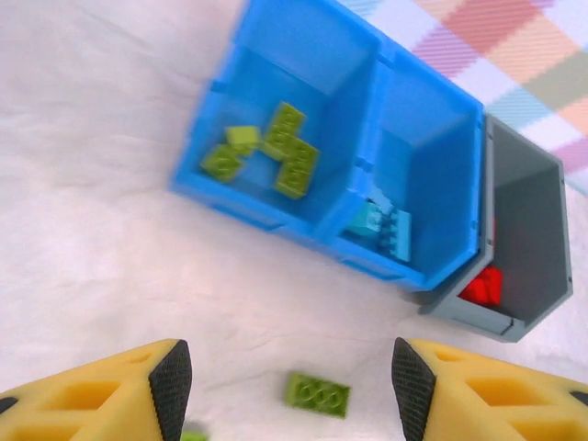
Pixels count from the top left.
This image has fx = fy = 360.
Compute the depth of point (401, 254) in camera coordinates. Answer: 42.9 cm
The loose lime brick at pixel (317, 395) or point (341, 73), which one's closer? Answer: the loose lime brick at pixel (317, 395)
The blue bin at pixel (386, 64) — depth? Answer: 38.8 cm
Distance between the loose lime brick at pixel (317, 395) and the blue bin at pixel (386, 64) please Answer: 35.2 cm
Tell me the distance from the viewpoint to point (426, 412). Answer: 7.3 cm
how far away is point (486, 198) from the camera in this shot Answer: 39.6 cm
